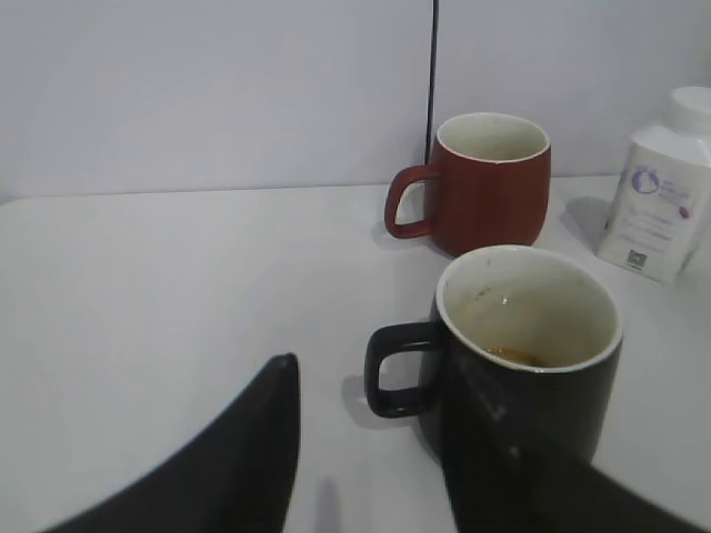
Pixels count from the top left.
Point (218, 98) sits 44.5 centimetres from the camera.
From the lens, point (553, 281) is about 27.0 centimetres away.
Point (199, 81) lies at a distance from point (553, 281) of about 31.5 centimetres.
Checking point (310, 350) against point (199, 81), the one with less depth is point (310, 350).
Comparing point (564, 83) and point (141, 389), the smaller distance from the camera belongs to point (141, 389).
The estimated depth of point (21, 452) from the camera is 28.5 centimetres.
